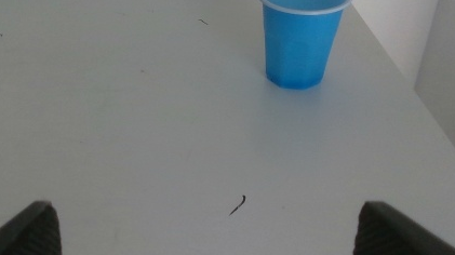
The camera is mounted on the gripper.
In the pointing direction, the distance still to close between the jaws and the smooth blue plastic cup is 0.275 m.
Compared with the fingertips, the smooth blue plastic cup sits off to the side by 0.085 m right.
